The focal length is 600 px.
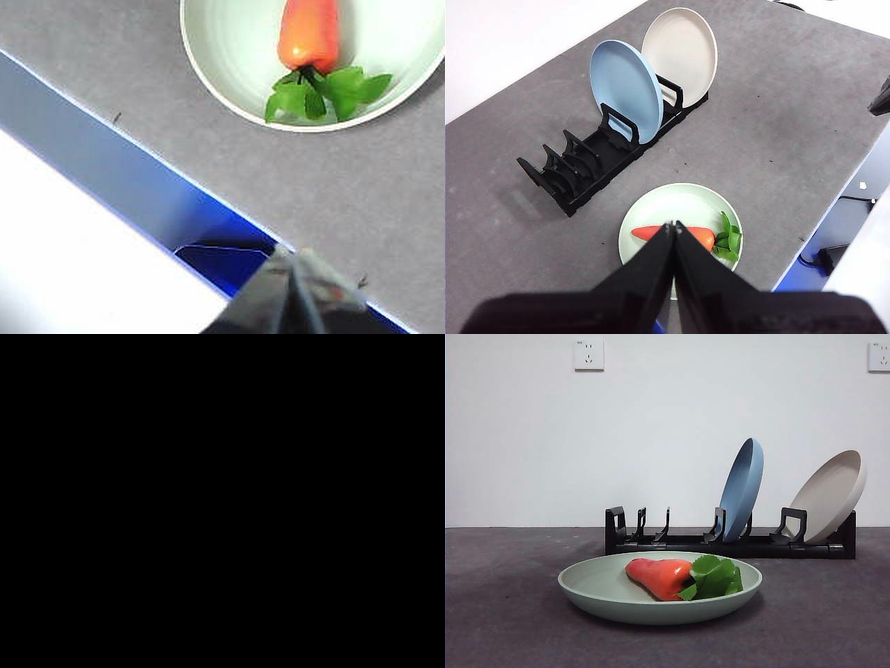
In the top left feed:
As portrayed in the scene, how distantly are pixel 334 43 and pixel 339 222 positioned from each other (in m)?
0.12

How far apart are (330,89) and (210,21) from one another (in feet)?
0.36

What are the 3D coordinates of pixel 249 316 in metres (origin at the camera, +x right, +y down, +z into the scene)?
(0.004, 0.024, 0.098)

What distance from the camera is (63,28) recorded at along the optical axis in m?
0.50

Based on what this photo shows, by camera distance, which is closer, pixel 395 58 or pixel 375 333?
pixel 375 333

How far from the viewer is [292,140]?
0.42 metres

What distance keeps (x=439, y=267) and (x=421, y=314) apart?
1.21 inches

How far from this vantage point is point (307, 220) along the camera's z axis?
401 mm

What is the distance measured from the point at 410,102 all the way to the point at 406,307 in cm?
13.3

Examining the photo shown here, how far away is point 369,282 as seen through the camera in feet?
1.24

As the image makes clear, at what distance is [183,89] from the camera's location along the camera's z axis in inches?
17.84

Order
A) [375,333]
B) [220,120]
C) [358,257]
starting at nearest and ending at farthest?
[375,333], [358,257], [220,120]

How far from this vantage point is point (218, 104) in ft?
1.45

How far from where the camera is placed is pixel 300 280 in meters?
0.11

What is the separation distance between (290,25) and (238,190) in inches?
4.66

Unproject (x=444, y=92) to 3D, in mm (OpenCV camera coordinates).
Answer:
(147, -49, 387)

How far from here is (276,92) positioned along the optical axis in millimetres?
397

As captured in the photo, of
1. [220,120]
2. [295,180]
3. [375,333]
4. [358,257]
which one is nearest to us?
[375,333]

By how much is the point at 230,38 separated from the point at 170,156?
0.10 meters

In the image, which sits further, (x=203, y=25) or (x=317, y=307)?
(x=203, y=25)

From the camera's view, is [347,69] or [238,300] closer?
[238,300]

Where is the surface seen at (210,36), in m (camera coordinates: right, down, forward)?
(-0.009, -0.094, 0.441)

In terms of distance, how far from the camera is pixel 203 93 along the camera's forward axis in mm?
447
